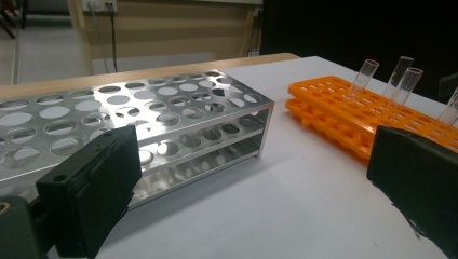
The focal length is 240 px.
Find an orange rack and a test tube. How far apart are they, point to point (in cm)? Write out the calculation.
Orange rack: pixel (346, 121), depth ≈ 28.9 cm
Test tube: pixel (369, 67), depth ≈ 26.3 cm
Offset in the image plane ≈ 6.2 cm
Depth offset = 28.9 - 26.3 = 2.6 cm
Distance = √(offset in the image plane² + depth offset²) = √(6.2² + 2.6²) = 6.7 cm
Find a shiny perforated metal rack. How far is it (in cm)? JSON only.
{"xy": [199, 116], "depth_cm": 19.9}
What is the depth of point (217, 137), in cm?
21.3
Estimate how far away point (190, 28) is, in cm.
163.9
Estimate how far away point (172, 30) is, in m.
1.58
